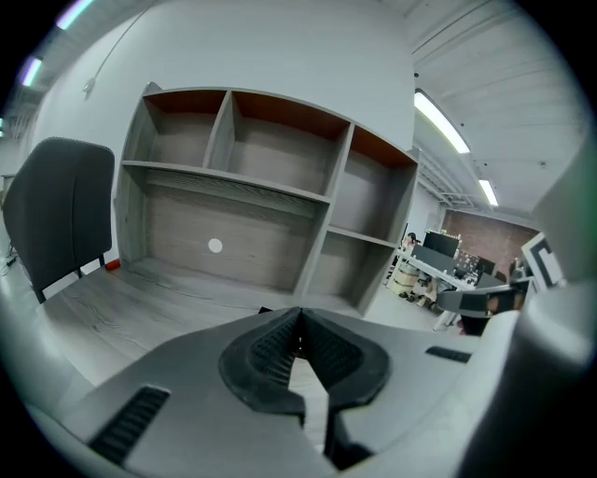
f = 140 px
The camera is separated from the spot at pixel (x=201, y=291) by 361 mm.
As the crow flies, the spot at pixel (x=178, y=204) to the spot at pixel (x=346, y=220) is 583 mm.
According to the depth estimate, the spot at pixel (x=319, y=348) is 83 mm from the camera.
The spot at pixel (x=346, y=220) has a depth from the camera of 482 mm.
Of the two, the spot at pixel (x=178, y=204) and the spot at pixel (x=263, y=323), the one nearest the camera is the spot at pixel (x=263, y=323).
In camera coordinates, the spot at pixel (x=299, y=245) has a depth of 483 mm.
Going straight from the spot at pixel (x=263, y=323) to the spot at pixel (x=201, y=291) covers 405 mm.
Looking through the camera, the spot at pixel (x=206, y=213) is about 408 mm away.
